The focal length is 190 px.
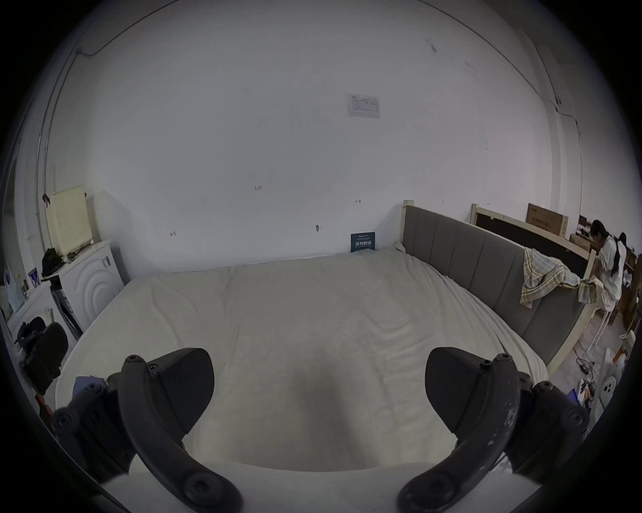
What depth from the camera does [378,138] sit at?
1021 millimetres

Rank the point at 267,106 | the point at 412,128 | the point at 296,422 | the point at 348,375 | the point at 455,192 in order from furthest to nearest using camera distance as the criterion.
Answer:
the point at 455,192
the point at 412,128
the point at 267,106
the point at 348,375
the point at 296,422

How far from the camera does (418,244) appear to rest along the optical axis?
1.025 m

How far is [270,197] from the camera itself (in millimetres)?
1059

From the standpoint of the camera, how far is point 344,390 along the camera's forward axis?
404 millimetres

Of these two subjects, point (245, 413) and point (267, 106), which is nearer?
point (245, 413)

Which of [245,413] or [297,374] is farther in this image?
[297,374]

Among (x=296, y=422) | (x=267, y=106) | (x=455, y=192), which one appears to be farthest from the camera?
(x=455, y=192)

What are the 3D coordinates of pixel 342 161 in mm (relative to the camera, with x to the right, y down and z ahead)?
(131, -577, 1052)

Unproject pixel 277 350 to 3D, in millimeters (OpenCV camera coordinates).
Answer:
(-136, 288, 530)

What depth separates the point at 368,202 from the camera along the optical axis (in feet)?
3.858

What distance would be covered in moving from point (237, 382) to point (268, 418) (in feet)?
0.453

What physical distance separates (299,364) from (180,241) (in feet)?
3.666

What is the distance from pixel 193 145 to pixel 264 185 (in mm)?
535

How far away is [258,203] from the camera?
1059 mm

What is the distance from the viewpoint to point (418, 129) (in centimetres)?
102.1

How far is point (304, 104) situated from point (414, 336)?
1.267m

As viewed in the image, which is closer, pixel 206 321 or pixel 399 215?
pixel 206 321

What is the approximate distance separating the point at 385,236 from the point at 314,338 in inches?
37.53

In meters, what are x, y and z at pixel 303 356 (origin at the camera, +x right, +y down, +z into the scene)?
(-0.052, 0.294, 0.510)

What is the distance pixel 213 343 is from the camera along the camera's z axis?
21.03 inches

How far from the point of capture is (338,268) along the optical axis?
1.022m

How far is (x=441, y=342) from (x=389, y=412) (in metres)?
0.292
